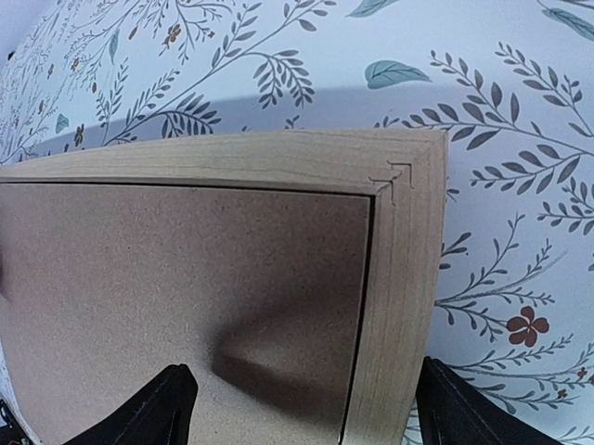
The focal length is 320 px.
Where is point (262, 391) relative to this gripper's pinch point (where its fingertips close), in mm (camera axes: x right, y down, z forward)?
(-15, 11, 12)

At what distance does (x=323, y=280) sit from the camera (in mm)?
96

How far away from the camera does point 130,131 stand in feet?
0.523

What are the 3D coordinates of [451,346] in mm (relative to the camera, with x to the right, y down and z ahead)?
(51, 42, 92)

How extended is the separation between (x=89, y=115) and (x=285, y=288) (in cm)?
19.3

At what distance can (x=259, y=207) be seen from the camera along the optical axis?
103 mm

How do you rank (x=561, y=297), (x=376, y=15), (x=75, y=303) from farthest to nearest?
(x=75, y=303)
(x=376, y=15)
(x=561, y=297)

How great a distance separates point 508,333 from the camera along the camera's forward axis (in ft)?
0.276

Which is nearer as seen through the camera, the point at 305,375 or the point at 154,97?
the point at 305,375

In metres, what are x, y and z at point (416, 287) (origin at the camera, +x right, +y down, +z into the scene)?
(0.034, 0.019, 0.085)

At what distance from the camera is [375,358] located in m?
0.090

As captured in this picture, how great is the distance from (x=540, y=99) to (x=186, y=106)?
0.150m

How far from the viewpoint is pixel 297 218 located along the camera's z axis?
0.098 m

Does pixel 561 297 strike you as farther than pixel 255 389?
No

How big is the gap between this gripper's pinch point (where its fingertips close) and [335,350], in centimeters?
1.5

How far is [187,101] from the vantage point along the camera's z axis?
0.460ft

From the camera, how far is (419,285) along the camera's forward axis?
8.5 cm

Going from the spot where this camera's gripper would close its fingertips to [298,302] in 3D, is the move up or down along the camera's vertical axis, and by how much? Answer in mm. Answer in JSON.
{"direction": "up", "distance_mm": 26}

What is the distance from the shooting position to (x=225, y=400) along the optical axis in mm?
112

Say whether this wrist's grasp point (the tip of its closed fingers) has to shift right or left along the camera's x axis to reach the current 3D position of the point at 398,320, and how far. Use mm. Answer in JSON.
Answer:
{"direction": "right", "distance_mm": 28}

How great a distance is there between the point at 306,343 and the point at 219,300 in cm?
3.6

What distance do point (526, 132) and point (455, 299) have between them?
0.198ft

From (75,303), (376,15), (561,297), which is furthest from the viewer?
(75,303)

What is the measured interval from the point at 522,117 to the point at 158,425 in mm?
146

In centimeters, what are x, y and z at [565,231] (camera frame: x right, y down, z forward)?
(8.6, 0.3, 7.7)

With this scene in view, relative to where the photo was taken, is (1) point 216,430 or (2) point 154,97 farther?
(2) point 154,97

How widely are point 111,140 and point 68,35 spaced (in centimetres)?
18.9
